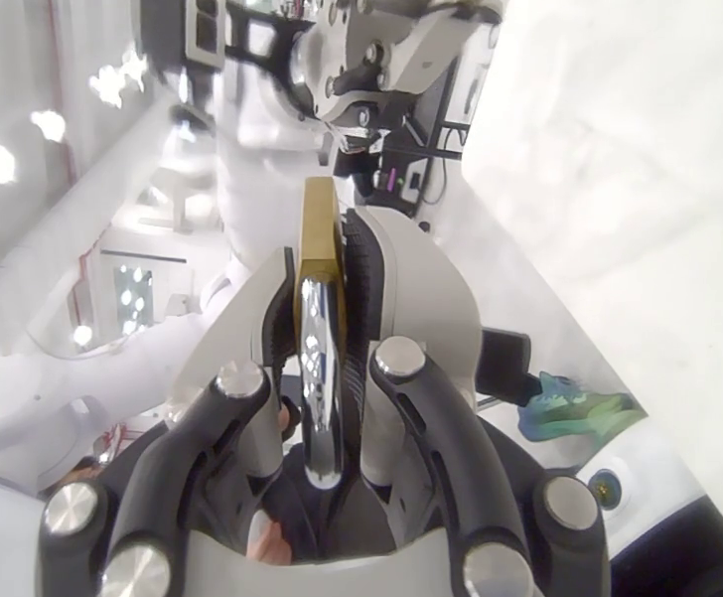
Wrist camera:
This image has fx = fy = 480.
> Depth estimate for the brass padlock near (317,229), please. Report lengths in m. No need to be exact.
0.1 meters.
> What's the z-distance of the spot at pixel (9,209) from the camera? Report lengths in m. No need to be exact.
4.6 meters.
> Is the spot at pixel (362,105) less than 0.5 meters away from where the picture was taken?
Yes.
